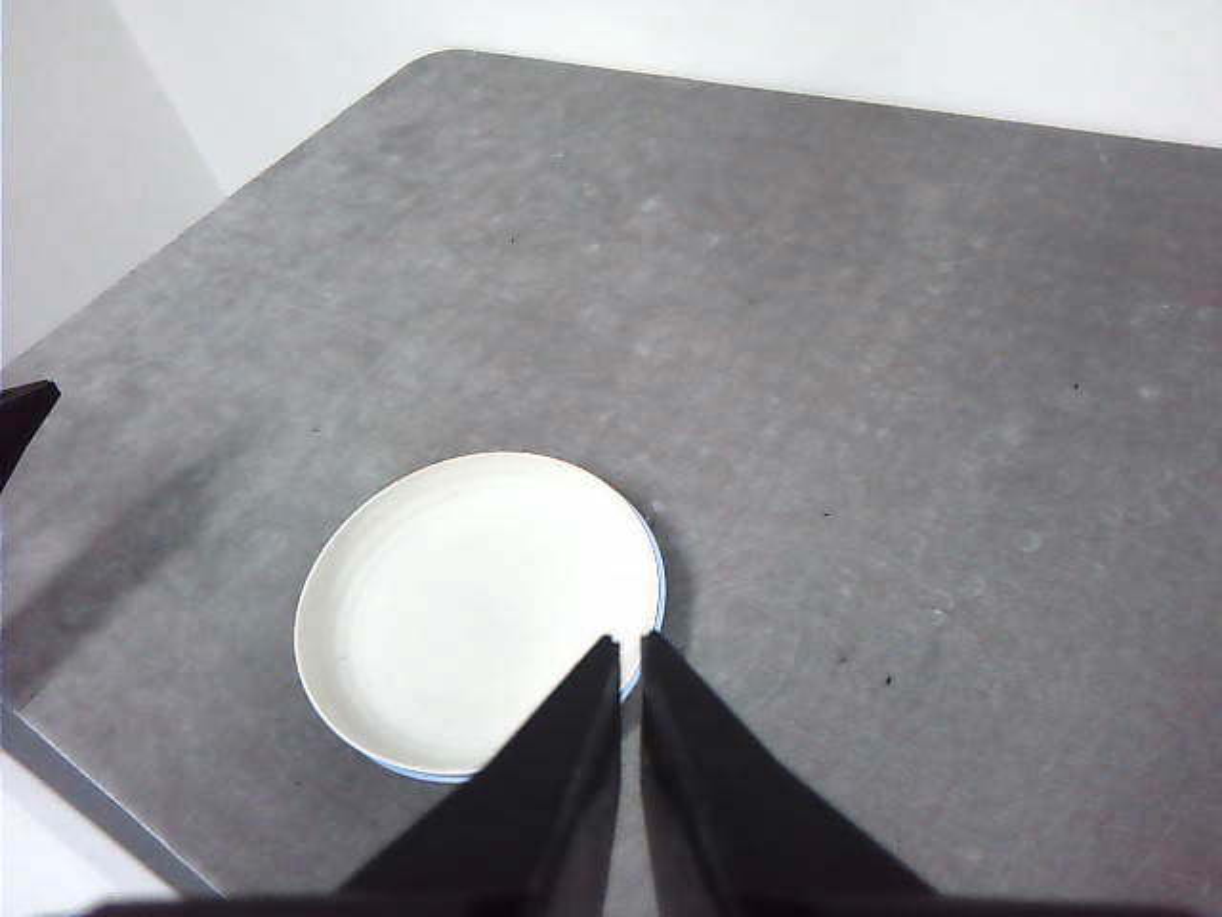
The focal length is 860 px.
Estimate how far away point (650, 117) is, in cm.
84.1
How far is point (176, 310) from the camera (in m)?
0.759
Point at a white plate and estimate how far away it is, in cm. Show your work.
Pixel: (461, 593)
Endpoints: (307, 694), (640, 520)
Size in the image = √((640 - 307)² + (694 - 520)²) = 376 px
Physical size ≈ 20.4 cm
Distance = focal length × physical size / size in the image = 860 × 20.4 / 376 = 46.7 cm
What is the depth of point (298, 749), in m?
0.473
